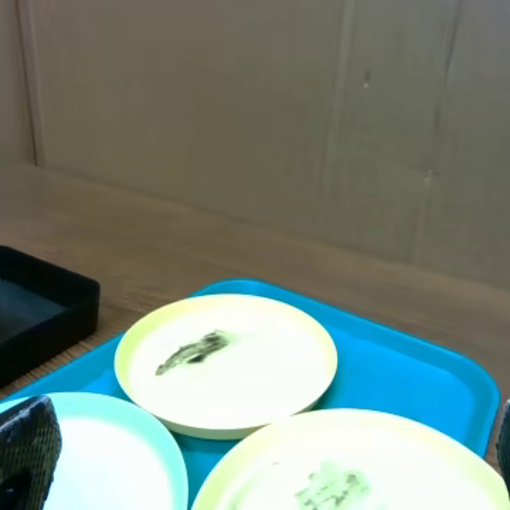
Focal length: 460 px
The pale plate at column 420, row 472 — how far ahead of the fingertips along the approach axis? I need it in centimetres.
~14.0 cm
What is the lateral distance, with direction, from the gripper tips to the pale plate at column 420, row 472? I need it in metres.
Right: 0.092 m
